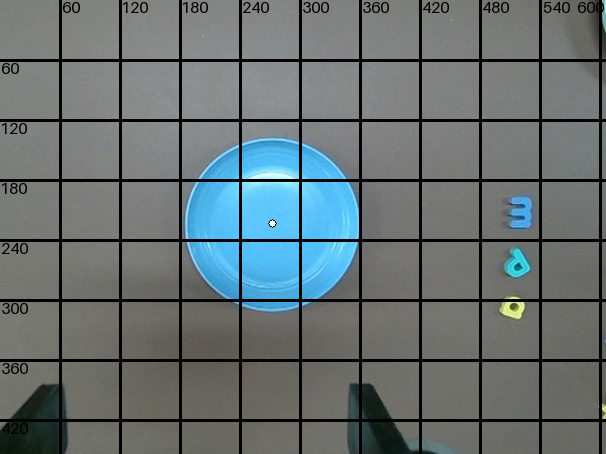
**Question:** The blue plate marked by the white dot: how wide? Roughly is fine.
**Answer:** 20cm

